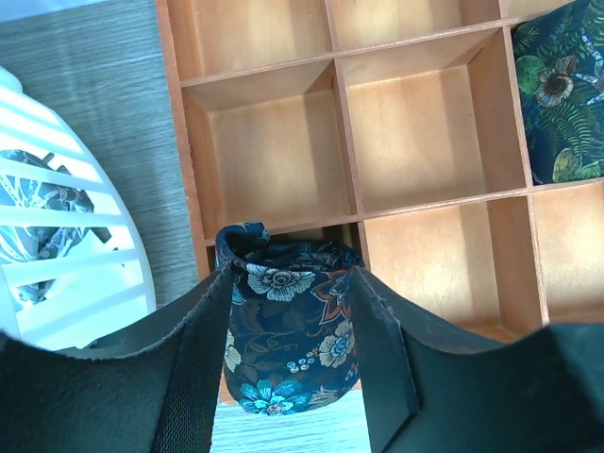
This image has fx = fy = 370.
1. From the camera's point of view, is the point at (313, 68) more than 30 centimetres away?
No.
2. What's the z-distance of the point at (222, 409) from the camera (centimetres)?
The point at (222, 409) sits about 24.8 centimetres away.
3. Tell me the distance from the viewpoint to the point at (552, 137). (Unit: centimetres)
Approximately 18.2 centimetres.
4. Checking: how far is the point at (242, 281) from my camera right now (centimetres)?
Roughly 14.8 centimetres from the viewpoint.
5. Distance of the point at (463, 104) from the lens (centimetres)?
22.9 centimetres, roughly.
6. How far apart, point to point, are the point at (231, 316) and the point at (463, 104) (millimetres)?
Just about 188 millimetres.
